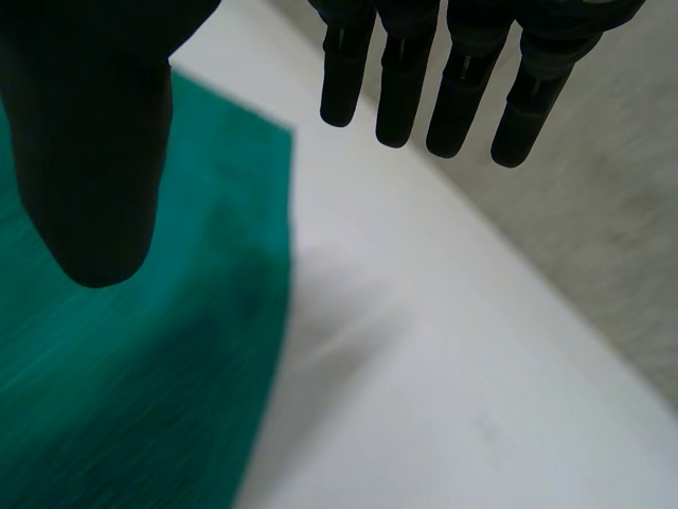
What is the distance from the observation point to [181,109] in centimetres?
32.9

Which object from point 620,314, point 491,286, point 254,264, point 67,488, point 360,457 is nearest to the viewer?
point 67,488

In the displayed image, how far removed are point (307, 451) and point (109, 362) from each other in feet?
0.316

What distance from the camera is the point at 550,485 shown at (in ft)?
0.925

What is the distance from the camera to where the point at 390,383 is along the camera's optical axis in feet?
0.846

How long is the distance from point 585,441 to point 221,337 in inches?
12.85

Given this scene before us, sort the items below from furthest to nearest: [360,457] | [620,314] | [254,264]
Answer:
[620,314], [254,264], [360,457]

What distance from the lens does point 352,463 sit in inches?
8.01

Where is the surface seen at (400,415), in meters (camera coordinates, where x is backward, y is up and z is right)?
(-0.245, -0.096, 0.039)

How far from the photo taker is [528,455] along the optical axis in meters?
0.290

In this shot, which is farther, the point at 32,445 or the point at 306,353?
the point at 306,353

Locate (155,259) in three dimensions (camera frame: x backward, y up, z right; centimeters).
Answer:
(-21.8, -0.4, -9.4)

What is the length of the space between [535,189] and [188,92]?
1.556 ft

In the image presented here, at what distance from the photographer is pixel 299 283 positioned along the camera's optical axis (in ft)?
0.890

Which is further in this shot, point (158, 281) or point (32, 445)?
point (158, 281)

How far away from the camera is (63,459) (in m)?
0.141

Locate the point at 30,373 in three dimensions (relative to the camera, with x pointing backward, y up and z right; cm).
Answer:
(-15.2, -4.5, -11.2)

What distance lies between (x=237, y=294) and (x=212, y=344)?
0.125ft

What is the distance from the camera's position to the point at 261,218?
29.4 cm

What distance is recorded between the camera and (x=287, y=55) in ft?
1.962

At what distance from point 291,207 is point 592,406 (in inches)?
13.86

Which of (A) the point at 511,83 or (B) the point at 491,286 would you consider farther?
(A) the point at 511,83

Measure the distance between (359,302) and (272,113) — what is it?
0.234m
